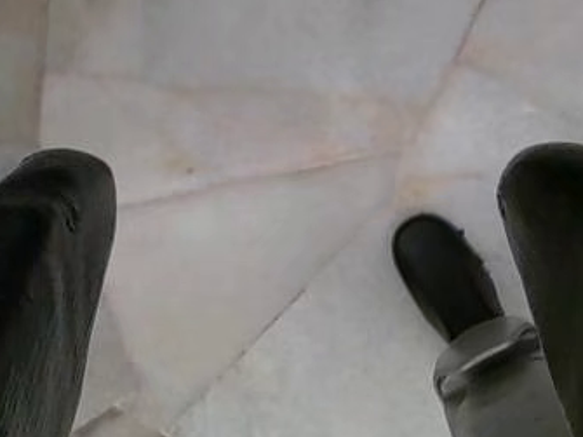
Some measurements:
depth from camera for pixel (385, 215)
Maybe 672 millimeters.
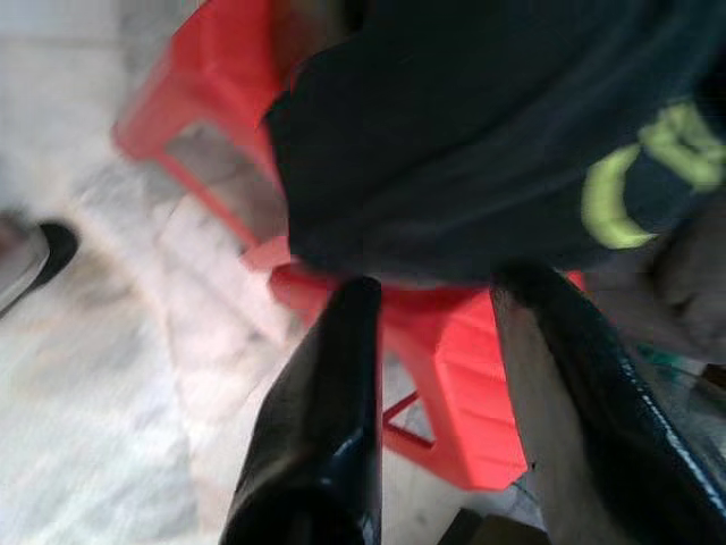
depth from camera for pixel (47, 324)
Maybe 666 millimeters.
